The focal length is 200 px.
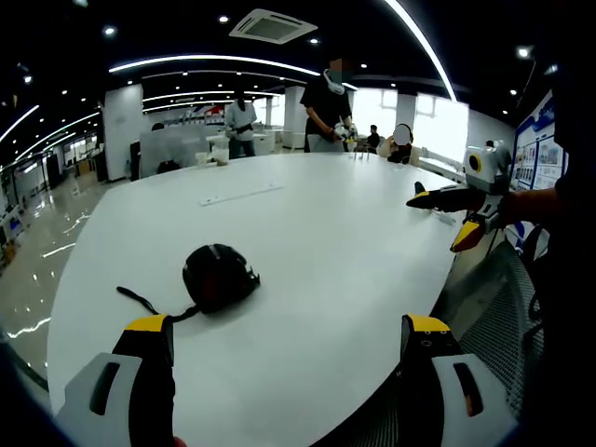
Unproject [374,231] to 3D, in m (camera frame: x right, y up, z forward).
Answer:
(0.207, -0.009, 0.474)

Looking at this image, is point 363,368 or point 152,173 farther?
point 152,173

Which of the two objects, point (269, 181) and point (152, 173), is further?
point (152, 173)

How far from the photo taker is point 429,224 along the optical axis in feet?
1.744

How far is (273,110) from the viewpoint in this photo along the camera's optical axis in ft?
19.650

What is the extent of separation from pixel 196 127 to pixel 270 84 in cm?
632.0

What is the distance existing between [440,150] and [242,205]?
5.568m

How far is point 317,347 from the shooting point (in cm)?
21.4

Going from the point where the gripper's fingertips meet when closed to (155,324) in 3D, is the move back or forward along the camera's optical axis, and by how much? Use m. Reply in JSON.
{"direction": "back", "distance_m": 0.035}

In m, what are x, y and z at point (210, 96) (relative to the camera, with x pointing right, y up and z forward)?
(-2.737, 4.349, 5.053)

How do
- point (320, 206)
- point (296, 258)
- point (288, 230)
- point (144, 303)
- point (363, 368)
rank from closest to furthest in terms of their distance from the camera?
1. point (363, 368)
2. point (144, 303)
3. point (296, 258)
4. point (288, 230)
5. point (320, 206)

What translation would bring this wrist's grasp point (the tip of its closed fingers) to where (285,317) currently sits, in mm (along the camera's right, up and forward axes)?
(-15, -65, 139)

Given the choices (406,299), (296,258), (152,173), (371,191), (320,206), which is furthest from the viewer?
(152,173)

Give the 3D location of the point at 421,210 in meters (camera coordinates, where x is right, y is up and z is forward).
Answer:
(0.479, 0.063, 0.628)

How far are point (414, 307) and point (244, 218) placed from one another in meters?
0.431

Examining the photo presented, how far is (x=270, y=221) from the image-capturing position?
1.605 feet

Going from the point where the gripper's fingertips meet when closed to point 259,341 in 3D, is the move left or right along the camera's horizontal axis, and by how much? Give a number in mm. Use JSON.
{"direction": "left", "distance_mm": 47}

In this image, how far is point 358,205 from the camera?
616 millimetres

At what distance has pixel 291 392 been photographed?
161mm

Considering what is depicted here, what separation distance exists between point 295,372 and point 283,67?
6142 mm

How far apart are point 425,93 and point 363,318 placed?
6.075 metres

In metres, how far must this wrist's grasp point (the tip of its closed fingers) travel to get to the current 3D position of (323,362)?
0.134

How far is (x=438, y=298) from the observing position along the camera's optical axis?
0.275 metres

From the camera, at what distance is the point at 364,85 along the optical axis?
4.774 meters

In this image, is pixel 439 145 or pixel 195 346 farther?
pixel 439 145

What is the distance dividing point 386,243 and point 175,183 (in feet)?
2.774

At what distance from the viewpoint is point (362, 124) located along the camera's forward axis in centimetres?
553.0
